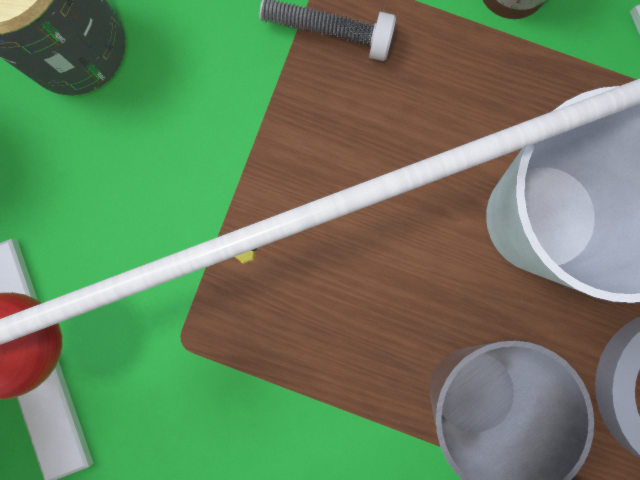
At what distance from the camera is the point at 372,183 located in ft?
0.63

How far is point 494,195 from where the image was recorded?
28.0 cm

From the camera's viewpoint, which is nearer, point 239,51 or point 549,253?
point 549,253

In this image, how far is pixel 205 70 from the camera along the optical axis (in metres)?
0.42

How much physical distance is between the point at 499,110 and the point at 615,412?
8.38 inches

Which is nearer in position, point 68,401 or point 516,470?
point 516,470

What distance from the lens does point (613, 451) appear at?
15.68 inches

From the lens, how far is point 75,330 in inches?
15.97

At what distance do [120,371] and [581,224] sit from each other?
0.30 metres

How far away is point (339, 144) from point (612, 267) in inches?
8.17

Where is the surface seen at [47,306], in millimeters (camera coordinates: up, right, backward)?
(-21, -87, -189)

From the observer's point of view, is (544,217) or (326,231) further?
(326,231)

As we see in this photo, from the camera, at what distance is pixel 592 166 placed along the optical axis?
0.924 ft

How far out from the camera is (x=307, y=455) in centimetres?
39.9

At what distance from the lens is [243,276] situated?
408 millimetres

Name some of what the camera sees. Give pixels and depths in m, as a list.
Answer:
- cup [511, 413]: 0.393 m

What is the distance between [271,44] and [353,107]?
0.07 meters

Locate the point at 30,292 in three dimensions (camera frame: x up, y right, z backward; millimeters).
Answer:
(-35, -194, -399)
